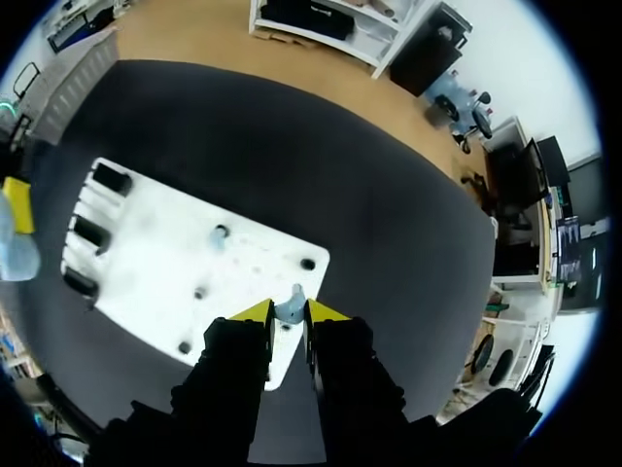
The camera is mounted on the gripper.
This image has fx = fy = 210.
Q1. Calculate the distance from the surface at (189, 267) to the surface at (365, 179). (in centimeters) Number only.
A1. 20.4

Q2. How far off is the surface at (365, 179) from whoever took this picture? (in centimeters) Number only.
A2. 22.0

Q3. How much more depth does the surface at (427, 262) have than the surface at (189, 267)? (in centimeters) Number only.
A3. 5.9

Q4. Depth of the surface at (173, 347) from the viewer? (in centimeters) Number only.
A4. 14.9

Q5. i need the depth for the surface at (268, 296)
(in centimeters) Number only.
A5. 17.7

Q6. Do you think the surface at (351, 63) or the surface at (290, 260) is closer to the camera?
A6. surface at (290, 260)

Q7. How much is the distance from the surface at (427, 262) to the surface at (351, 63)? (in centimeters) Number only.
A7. 175.2

